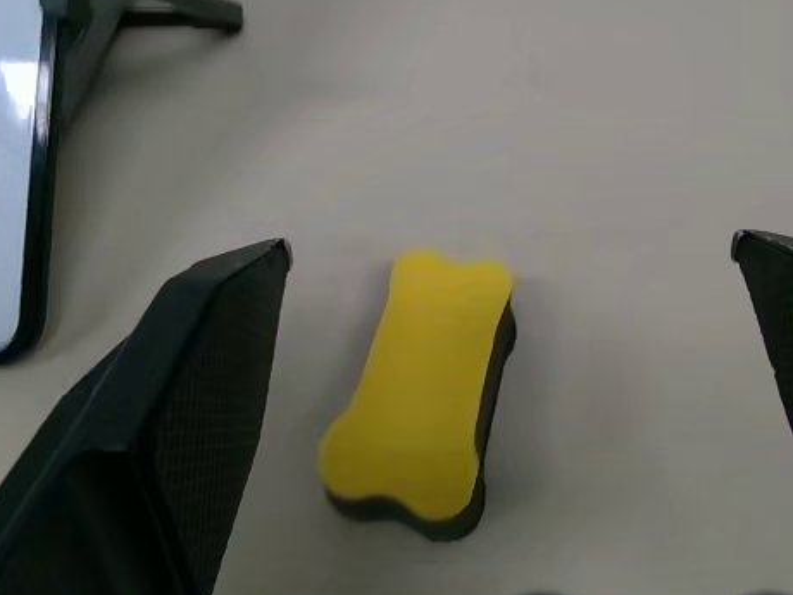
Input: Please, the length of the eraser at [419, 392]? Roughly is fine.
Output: 6cm.
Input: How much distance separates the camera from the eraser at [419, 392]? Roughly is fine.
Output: 15cm.
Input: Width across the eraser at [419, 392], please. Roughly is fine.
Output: 3cm.
